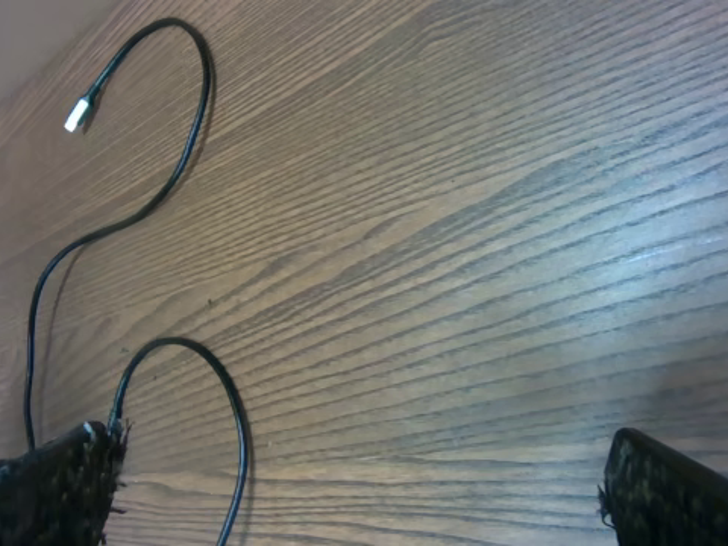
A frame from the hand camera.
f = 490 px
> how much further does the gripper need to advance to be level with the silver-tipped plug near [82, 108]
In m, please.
0.356 m
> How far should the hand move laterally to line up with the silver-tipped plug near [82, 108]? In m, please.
Left: 0.244 m
